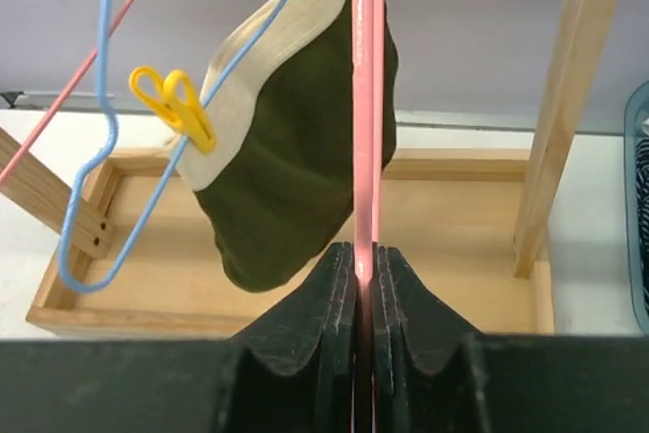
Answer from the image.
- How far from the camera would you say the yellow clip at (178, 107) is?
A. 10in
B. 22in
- A.
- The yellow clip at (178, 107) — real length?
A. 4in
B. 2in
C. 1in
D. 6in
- B.
